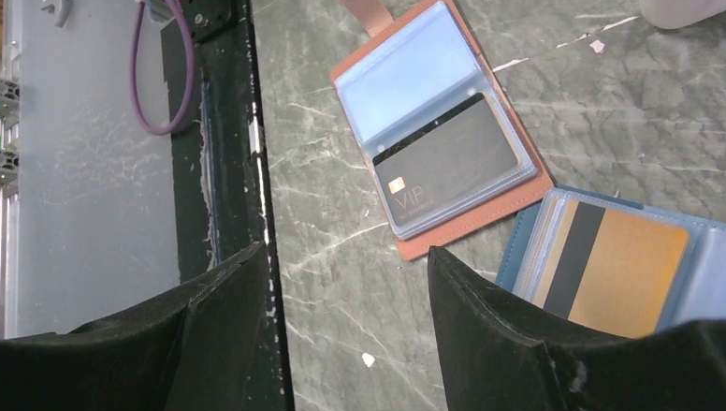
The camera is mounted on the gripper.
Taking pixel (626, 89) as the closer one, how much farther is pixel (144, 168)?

In this image, pixel (144, 168) is behind pixel (626, 89) by roughly 22.1 centimetres.

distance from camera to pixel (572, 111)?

The camera's distance to pixel (572, 111) comes out to 23.4 centimetres.

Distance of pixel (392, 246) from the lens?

Along the camera's viewing axis, pixel (392, 246) is 28.5 centimetres out.

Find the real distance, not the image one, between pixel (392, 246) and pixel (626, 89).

The vector from pixel (392, 246) to pixel (626, 89) has a length of 16.7 centimetres.

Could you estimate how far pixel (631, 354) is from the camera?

Pixel (631, 354) sits 4.1 centimetres from the camera.

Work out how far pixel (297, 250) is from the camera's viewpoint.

The camera is separated from pixel (297, 250) by 32.7 centimetres.

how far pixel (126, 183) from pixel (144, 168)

distance from pixel (126, 183) to pixel (144, 168) is roughly 3.6 centimetres

